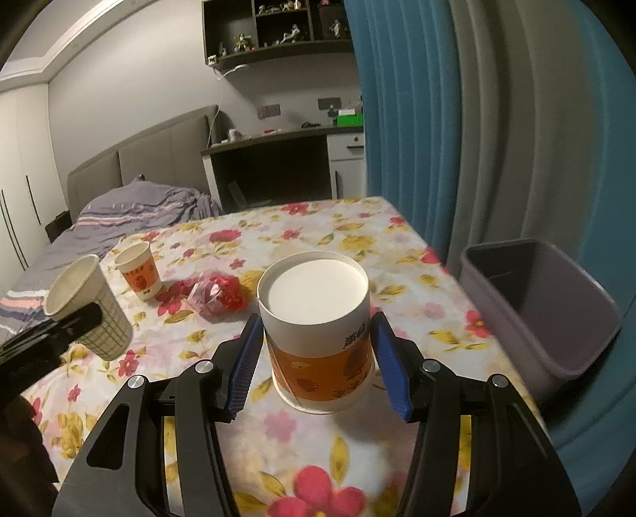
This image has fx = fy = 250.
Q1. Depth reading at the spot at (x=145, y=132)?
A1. About 1.402 m.

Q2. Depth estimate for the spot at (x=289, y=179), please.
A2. About 1.563 m.

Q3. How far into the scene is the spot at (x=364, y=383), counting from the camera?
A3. About 0.131 m.

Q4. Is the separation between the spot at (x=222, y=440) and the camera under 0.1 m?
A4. No.

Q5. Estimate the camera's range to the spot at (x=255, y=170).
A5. About 1.555 m.

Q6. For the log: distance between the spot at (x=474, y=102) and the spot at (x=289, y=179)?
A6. About 1.349 m.

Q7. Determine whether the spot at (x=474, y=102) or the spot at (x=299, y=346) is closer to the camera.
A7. The spot at (x=299, y=346).

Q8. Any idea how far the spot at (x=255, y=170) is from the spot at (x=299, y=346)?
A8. About 1.642 m.

